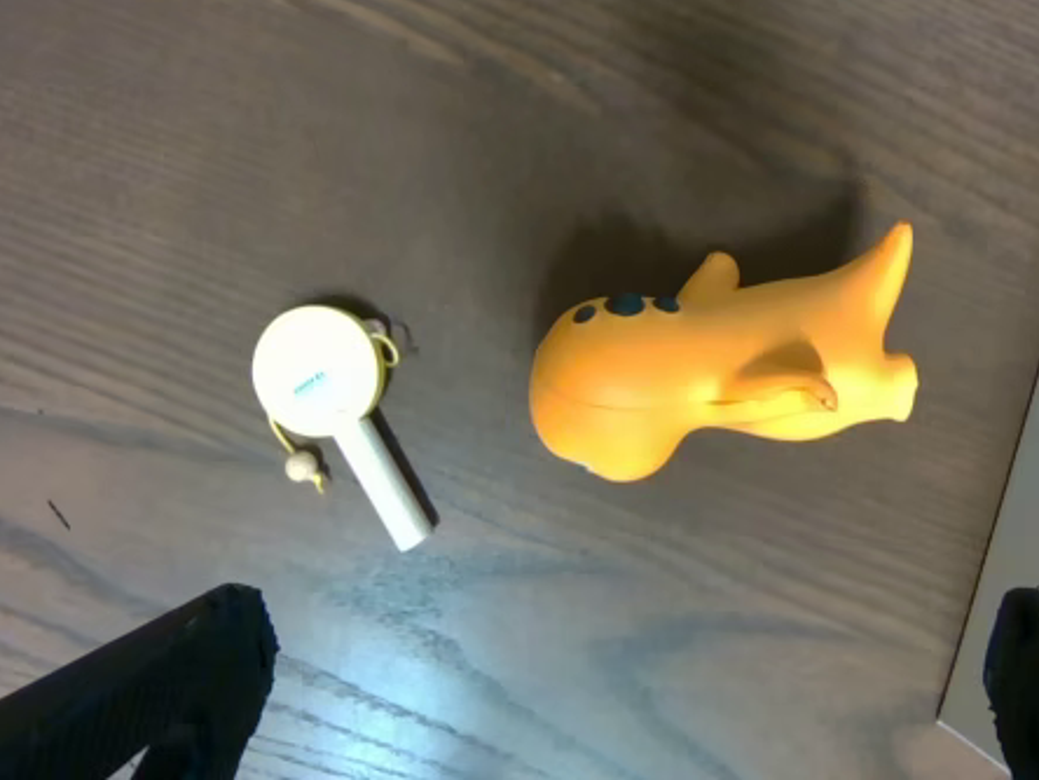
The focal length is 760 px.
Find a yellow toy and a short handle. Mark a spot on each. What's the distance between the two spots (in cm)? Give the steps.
Yellow toy: at (757, 359), depth ≈ 25.7 cm
Short handle: at (361, 441), depth ≈ 29.2 cm
Gap across the image ≈ 14.9 cm
Depth gap = 29.2 − 25.7 = 3.5 cm
Total distance = √(gap across the image² + depth gap²) = √(14.9² + 3.5²) = 15.3 cm
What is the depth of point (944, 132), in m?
0.34
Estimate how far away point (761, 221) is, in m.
0.33
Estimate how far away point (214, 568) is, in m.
0.29
